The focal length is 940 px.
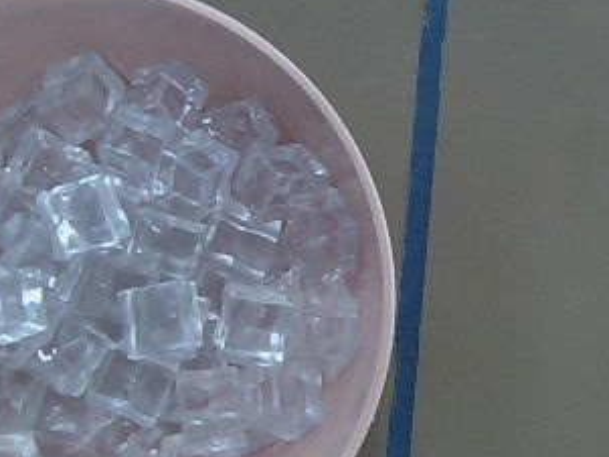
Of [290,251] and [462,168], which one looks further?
[462,168]

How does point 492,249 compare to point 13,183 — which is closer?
point 13,183

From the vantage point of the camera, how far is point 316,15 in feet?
1.28

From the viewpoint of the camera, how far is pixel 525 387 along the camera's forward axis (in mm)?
377

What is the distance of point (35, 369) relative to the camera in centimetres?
33.6

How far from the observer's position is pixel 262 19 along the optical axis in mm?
393

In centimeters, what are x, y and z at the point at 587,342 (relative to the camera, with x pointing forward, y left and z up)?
(37.6, -11.7, -4.7)

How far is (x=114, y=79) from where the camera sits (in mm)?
351

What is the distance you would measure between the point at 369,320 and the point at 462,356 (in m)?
0.08

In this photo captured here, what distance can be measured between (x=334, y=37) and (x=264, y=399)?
0.15m

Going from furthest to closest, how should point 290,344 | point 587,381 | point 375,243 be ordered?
point 587,381 → point 290,344 → point 375,243

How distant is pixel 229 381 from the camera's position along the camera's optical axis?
13.19 inches

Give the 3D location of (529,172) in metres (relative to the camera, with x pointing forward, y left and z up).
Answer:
(0.381, -0.093, 0.023)

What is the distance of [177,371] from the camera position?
335 mm

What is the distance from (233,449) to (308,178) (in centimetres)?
10.1

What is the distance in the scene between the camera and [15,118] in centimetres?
35.6

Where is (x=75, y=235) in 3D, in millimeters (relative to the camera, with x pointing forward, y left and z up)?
(316, 74, -3)

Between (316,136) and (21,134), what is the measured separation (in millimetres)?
111

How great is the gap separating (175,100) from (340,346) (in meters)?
0.11

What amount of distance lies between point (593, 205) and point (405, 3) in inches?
4.50

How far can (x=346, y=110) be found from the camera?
389mm

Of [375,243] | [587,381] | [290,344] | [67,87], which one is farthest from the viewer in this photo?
[587,381]

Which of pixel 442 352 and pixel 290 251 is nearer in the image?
pixel 290 251
